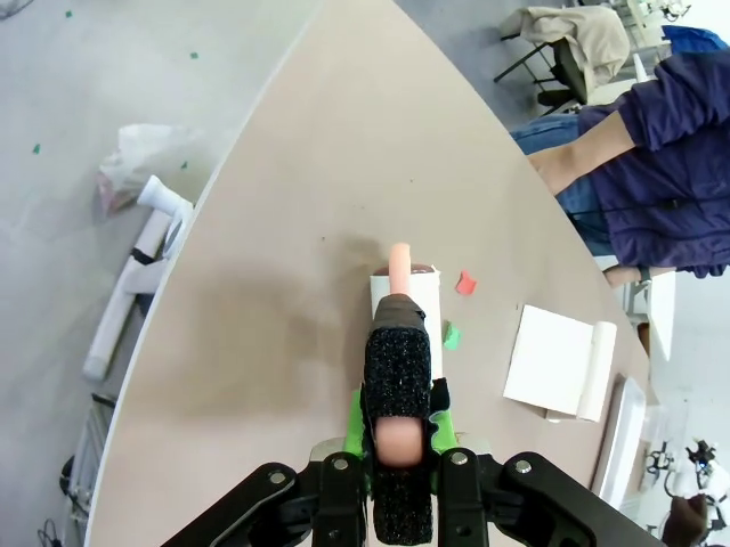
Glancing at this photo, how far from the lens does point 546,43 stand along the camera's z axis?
84.28 inches

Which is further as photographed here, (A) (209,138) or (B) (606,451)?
(A) (209,138)

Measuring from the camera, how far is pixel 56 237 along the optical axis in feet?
2.44

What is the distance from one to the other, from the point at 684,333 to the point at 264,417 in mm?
4179

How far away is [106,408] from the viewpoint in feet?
2.47

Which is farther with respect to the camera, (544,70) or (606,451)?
(544,70)

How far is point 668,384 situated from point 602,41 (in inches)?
116.41

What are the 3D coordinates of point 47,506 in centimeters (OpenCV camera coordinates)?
(-74.5, 53.3, 65.4)

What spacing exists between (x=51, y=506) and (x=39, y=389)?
293 millimetres

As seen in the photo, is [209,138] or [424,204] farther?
[209,138]

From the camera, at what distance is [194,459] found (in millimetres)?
198

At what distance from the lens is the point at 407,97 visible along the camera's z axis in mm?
313

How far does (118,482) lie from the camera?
0.17m

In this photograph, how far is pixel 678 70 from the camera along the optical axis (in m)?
0.44

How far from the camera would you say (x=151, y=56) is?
0.88 metres

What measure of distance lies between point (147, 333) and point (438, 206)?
24.0cm

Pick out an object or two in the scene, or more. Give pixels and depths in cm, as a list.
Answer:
- red scrap [463, 284]: 35.4 cm
- green scrap [452, 335]: 33.8 cm

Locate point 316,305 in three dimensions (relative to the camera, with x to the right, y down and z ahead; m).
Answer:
(-0.030, 0.016, 0.254)
